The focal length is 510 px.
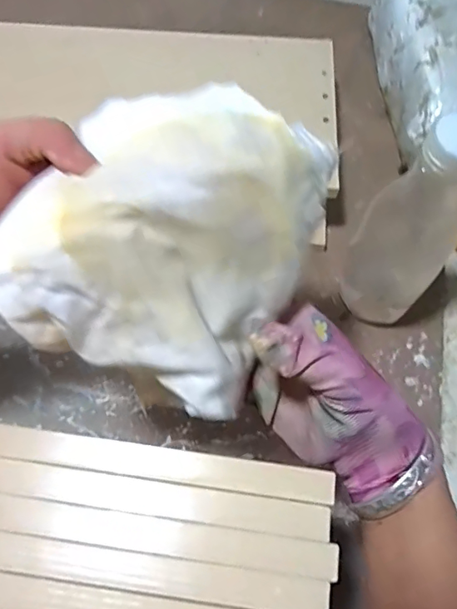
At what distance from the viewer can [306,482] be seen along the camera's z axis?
0.240 meters

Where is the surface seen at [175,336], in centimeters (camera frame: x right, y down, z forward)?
(-2.4, 1.4, 23.0)

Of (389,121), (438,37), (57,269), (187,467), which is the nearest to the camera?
(57,269)

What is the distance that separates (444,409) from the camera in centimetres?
47.0

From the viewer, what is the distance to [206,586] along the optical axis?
0.225 meters

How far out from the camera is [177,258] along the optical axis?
23.4 cm

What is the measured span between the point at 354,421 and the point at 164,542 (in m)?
0.108

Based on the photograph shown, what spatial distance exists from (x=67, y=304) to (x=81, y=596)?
0.127 meters

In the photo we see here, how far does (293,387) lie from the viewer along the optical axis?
295 millimetres

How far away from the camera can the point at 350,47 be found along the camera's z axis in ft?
2.096

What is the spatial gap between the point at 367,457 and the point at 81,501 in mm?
149

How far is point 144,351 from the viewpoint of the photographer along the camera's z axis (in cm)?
23.8

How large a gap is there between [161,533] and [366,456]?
0.382 ft

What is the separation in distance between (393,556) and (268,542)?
0.256ft

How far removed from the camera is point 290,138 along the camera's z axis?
0.234 metres

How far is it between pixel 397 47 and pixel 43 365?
19.49 inches

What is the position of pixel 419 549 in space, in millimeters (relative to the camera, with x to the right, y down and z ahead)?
(98, 126, 259)

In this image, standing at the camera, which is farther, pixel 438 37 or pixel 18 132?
pixel 438 37

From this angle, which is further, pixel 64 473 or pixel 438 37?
pixel 438 37

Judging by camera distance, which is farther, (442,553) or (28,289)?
(442,553)

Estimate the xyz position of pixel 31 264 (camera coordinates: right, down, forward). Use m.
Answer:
(-0.085, -0.018, 0.220)

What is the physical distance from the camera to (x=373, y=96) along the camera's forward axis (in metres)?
0.606

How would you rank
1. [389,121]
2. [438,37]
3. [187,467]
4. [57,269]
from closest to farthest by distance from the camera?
[57,269] → [187,467] → [438,37] → [389,121]
